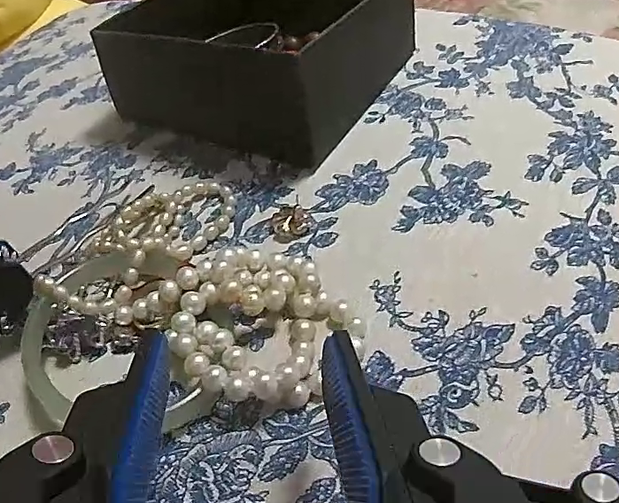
Distance of the surface at x=275, y=20 from the lens in millimeters? Roughly is fine. Say it as you would aloud. Answer: three hundred thirty millimetres
is the camera less than 71 millimetres away from the surface at x=508, y=428
Answer yes or no. Answer: no
The surface at x=508, y=428 to the surface at x=509, y=333, how far in millimeters? Roughly is fine. Say it as you would aloud. Answer: thirty-four millimetres
From the camera's point of view, which is nearer: the surface at x=376, y=474 or the surface at x=509, y=333? Answer: the surface at x=376, y=474
Using depth, how far is the surface at x=376, y=474 from the surface at x=275, y=20 in millimeters? Roughly is fine. Say it as you would aloud. Answer: three hundred twelve millimetres
Is the surface at x=191, y=147 nearer the camera than the surface at x=317, y=413, or is it the reverse? Answer: the surface at x=317, y=413
Report the depth value at the surface at x=618, y=457. Use millimeters. Roughly is fine. Say it as you would aloud. Answer: one hundred thirty-five millimetres
What's the spatial distance between the surface at x=317, y=413 and the surface at x=618, y=457 in millimeters? Roughly is fine. Say it as you would aloud. Answer: ninety-four millimetres
